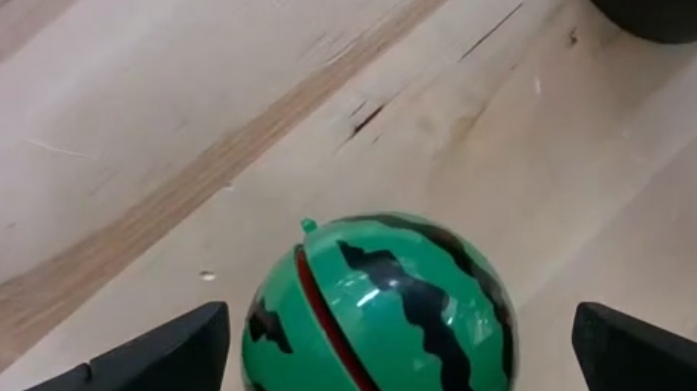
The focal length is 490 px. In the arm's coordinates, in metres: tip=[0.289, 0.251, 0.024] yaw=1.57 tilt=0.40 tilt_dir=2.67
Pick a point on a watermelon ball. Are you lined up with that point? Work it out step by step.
Watermelon ball: pixel (380, 344)
Spot straight below the gripper: (413, 328)
Offset right in the image ≈ -0.012 m
Offset up in the image ≈ 0.001 m
Image right, in the arm's axes = (cos(yaw), sin(yaw)) = (cos(1.57), sin(1.57)) = (0.001, 1.000)
Image up, in the arm's axes = (-sin(yaw), cos(yaw)) = (-1.000, 0.001)
Move = offset right × image right + offset up × image up = -0.012 × (0.001, 1.000) + 0.001 × (-1.000, 0.001) = (-0.001, -0.012) m
Goal = tip + move = (0.289, 0.251) + (-0.001, -0.012) = (0.288, 0.239) m
Distance to move = √((-0.001)² + (-0.012)²) = 0.012 m
Lined up (within 0.02 m)? 0.012 < 0.02, so yes
